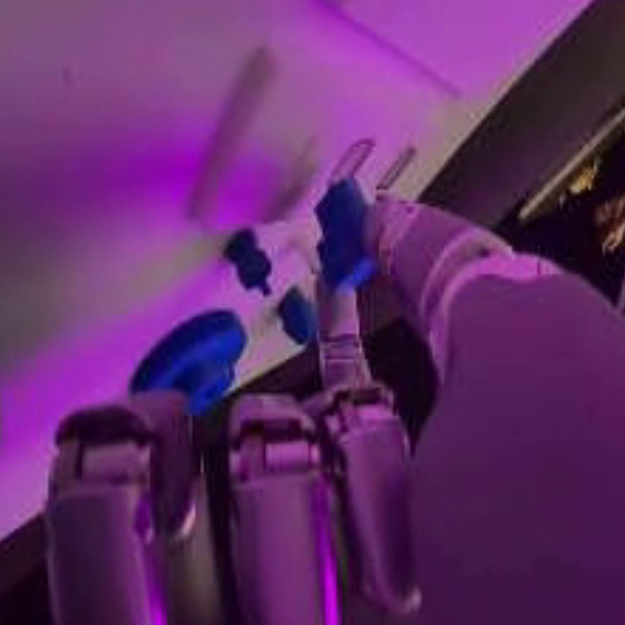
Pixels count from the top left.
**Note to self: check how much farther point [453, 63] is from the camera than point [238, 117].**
~3.3 cm.

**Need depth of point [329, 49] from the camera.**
~10.1 cm.

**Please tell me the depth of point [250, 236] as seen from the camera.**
~15.7 cm.

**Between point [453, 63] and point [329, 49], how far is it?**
~6.4 cm.

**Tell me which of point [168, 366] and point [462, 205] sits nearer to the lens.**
Point [168, 366].

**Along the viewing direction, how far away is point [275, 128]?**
~11.1 cm.

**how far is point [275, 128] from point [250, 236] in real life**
~5.1 cm.

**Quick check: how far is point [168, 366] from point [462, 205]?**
~27.8 cm.

